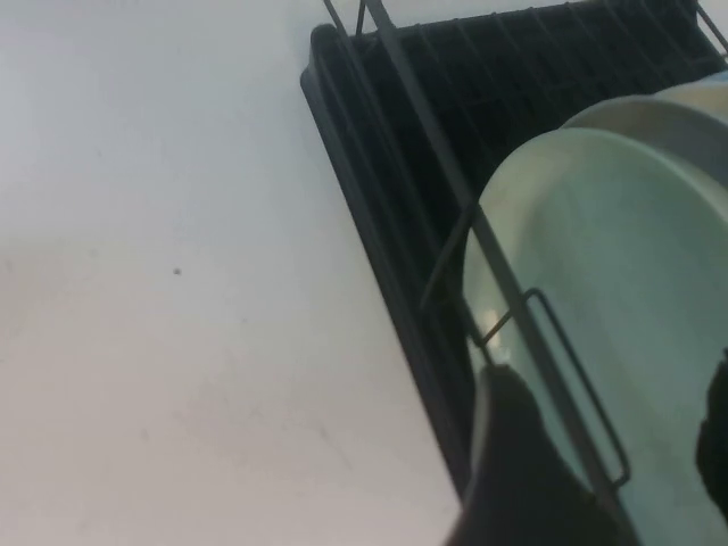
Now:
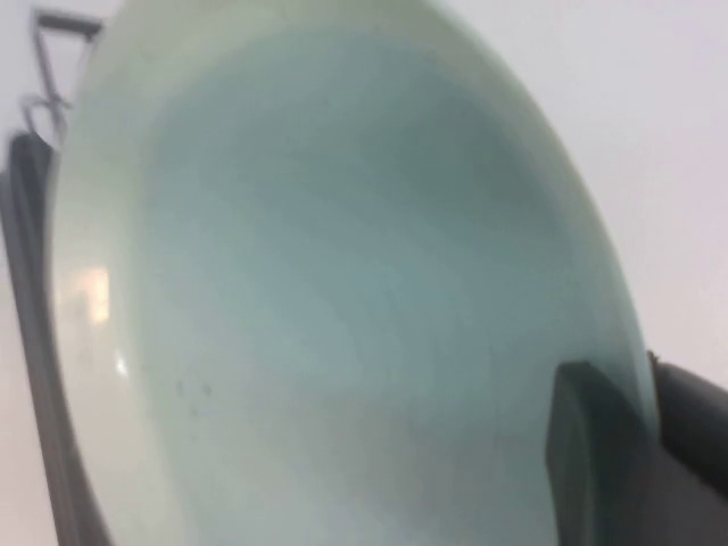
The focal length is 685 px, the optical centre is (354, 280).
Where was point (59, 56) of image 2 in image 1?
out of view
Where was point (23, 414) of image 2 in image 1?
[361, 284]
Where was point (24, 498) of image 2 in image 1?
[378, 356]
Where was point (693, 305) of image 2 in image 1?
out of view
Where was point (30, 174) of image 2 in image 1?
[325, 62]
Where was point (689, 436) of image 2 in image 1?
on the gripper
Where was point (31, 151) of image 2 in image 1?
[321, 40]
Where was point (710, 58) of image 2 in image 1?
out of view
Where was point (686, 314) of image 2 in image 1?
out of view
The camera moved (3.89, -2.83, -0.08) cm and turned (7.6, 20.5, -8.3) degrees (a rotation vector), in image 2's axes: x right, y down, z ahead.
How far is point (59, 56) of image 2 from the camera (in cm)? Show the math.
Match in image 1: out of view, so can't triangulate
Depth ≈ 50.4 cm
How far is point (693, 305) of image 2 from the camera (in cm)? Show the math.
Match in image 1: out of view, so can't triangulate
Depth ≈ 52.4 cm
